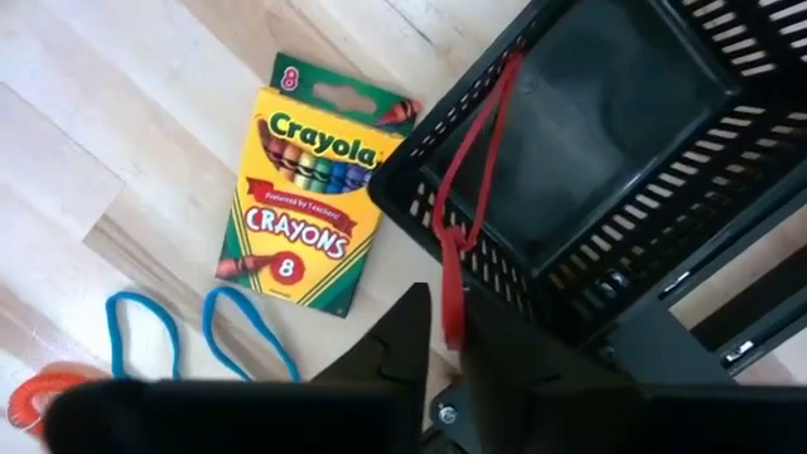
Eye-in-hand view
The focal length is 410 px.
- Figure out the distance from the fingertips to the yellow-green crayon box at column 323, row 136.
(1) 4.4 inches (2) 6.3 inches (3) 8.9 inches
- 1
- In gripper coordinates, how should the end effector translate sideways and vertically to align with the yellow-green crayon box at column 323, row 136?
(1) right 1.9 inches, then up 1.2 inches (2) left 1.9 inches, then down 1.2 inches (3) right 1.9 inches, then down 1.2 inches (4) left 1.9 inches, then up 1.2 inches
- 4
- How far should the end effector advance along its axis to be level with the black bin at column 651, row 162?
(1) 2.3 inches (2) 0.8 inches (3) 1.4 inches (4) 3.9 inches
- 4
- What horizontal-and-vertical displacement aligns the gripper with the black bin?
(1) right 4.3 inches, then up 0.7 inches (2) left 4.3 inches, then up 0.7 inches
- 1
